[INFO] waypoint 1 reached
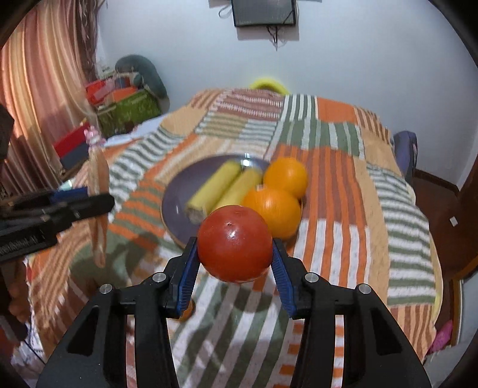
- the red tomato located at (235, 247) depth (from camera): 96 millimeters
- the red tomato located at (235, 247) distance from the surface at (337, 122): 435 millimeters
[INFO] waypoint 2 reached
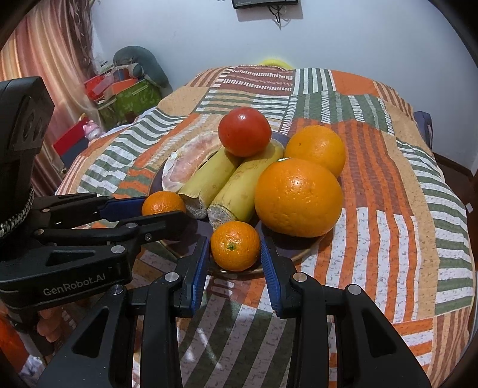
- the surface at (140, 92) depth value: 1168 millimeters
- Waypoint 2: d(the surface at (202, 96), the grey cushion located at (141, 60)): 1236 millimeters
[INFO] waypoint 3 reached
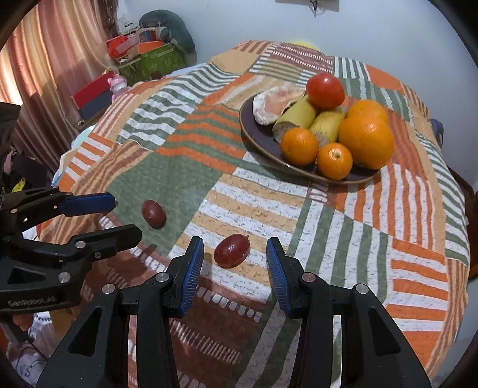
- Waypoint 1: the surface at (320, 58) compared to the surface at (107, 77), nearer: The surface at (320, 58)
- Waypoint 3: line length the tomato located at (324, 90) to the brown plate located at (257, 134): 99 millimeters
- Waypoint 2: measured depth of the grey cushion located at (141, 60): 1025 millimeters
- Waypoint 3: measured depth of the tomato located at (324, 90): 167 millimeters
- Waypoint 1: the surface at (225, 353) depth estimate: 127 millimeters
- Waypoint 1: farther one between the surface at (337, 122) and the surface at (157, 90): The surface at (157, 90)
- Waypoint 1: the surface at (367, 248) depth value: 181 millimeters
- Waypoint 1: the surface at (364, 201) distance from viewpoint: 234 millimeters
